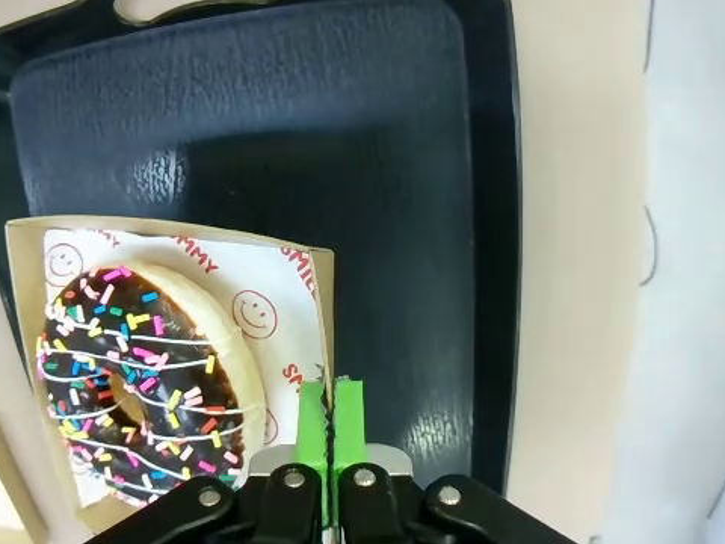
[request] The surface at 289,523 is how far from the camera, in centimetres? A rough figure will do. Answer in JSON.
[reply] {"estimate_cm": 9}
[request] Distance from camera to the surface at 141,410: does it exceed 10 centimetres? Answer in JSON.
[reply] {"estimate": true}
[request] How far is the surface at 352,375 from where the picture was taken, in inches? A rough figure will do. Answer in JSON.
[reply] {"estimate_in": 12}
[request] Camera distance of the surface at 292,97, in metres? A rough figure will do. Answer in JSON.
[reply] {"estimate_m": 0.26}
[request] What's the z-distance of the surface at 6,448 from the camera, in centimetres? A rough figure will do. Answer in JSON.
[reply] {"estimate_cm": 35}
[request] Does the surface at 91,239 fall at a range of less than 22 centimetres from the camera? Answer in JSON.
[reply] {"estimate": true}
